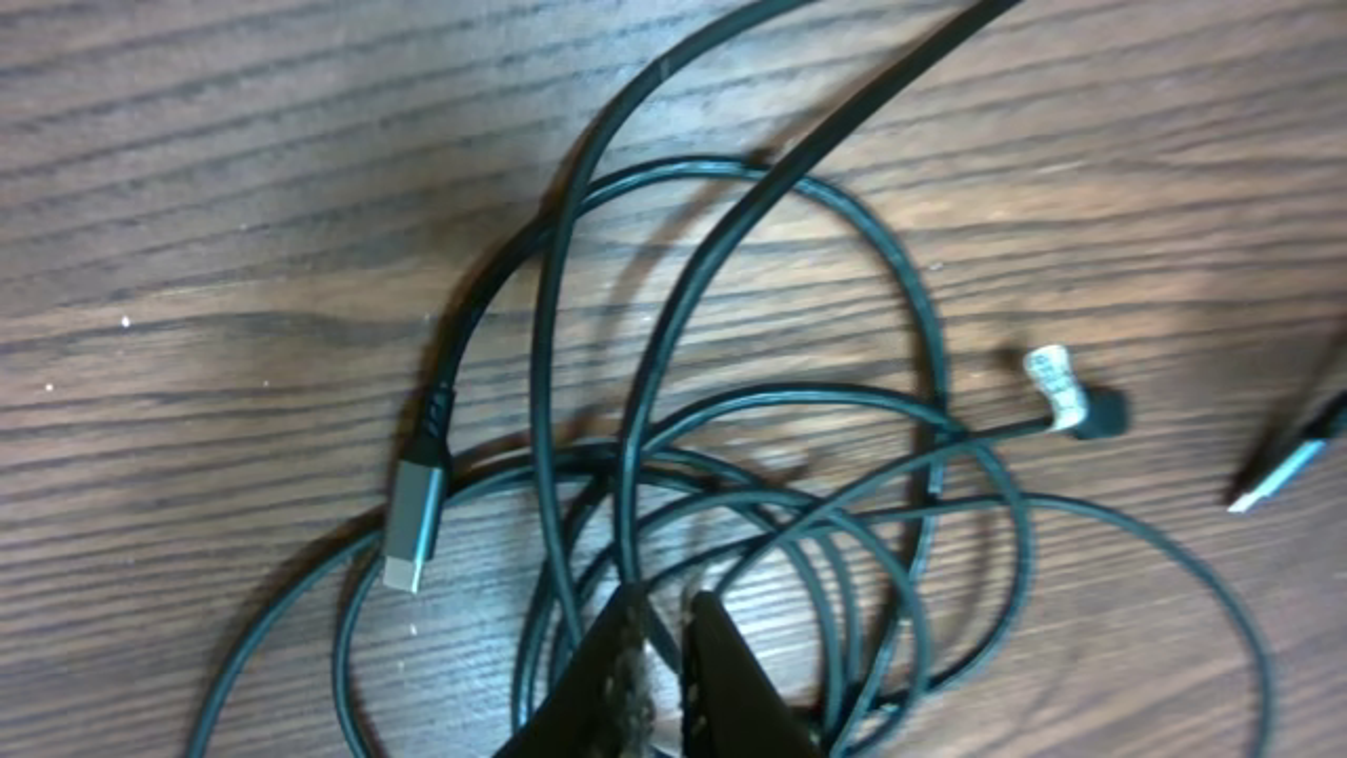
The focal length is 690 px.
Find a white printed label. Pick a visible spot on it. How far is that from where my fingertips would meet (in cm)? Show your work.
Where the fingertips would meet: at (668, 622), depth ≈ 9.5 cm
White printed label: at (1049, 358), depth ≈ 15.8 cm
Ahead = object depth - fingertip depth = 15.8 - 9.5 = 6.3 cm
Right of the fingertips ≈ 8.8 cm
Down from the fingertips ≈ -3.9 cm
Straight-line distance = sqrt(ahead^2 + right^2 + down^2) = sqrt(6.3^2 + 8.8^2 + (-3.9)^2) = 11.5 cm
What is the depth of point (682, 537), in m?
0.168
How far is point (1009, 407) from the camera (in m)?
0.176
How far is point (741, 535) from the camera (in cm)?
17.1
